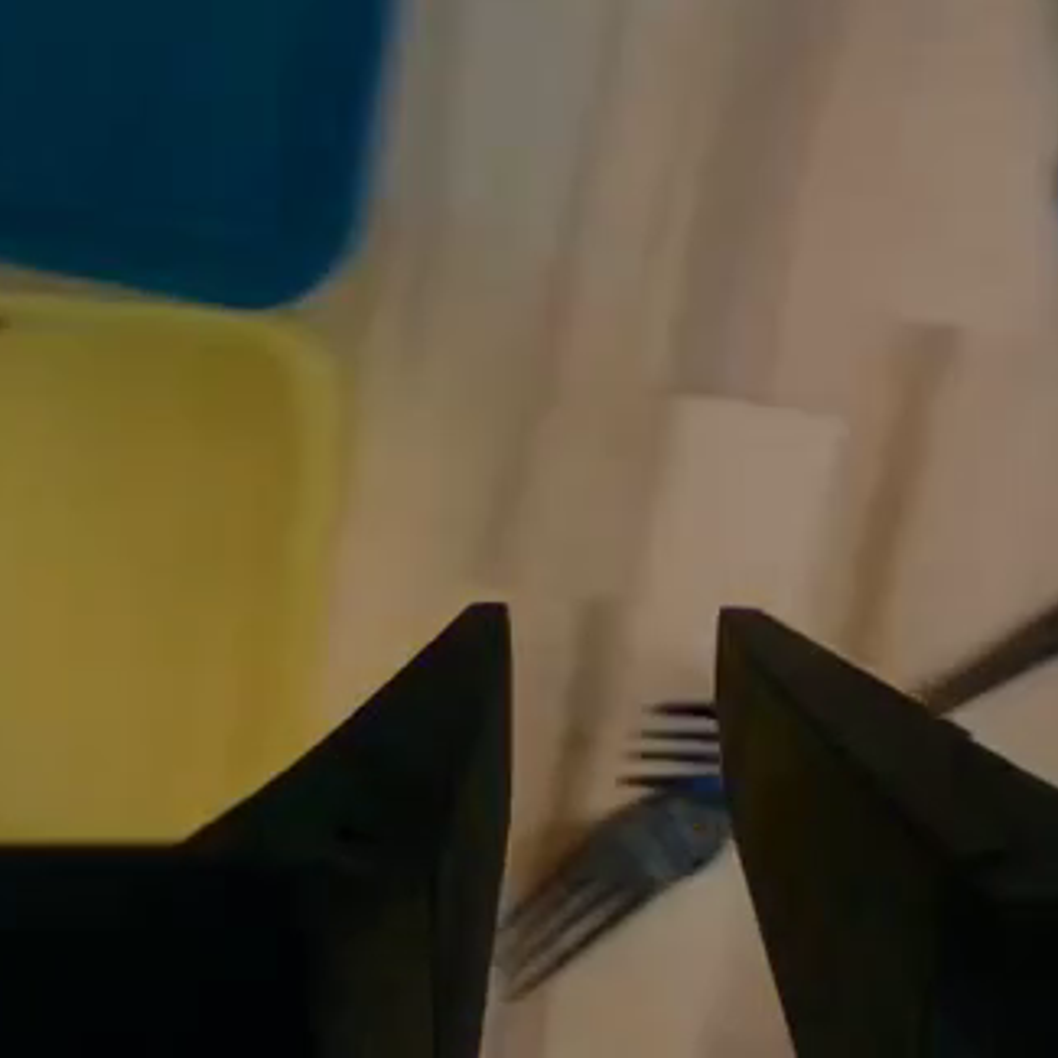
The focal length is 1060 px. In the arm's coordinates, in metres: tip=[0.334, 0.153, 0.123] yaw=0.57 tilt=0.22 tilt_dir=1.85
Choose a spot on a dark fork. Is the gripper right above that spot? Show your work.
Dark fork: pixel (655, 841)
Going straight down, the gripper lands at: (554, 483)
Error right in the image ≈ 0.025 m
Error up in the image ≈ -0.090 m
Image right, in the arm's axes = (cos(yaw), sin(yaw)) = (cos(0.57), sin(0.57)) = (0.842, 0.540)
Image up, in the arm's axes = (-sin(yaw), cos(yaw)) = (-0.540, 0.842)
Move = error right × image right + error up × image up = 0.025 × (0.842, 0.540) + (-0.090) × (-0.540, 0.842) = (0.070, -0.062) m
New position = tip + move = (0.334, 0.153) + (0.070, -0.062) = (0.404, 0.091) m
Distance to move = √(0.070² + (-0.062)²) = 0.094 m
Lined up (within 0.02 m)? 0.094 ≥ 0.02, so no
